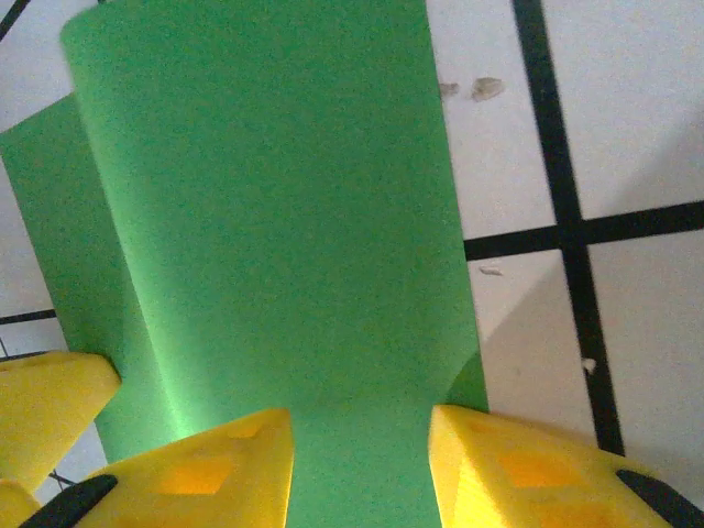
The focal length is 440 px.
Guess how far the green sheet near <275, 220> is from the lens. Give it in inches. Return JSON. -> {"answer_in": 3.9}
Guess how far point <603, 404> is from the lens. Give it in inches. Return JSON. -> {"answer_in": 2.9}
Guess how far point <147, 442> is from the lens. Give it in inches. Return JSON. -> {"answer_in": 6.9}
Guess how far point <590, 96> is from the lens. Give it in inches. Return JSON. -> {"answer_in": 2.4}
